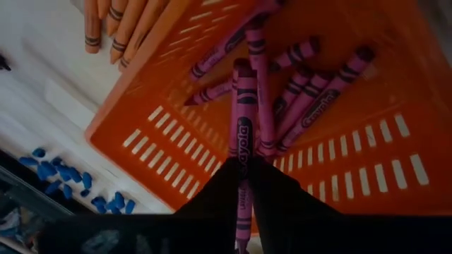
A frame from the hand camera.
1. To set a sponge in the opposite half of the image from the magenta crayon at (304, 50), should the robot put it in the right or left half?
Left
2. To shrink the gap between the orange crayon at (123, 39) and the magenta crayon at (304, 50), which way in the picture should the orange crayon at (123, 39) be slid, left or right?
Right
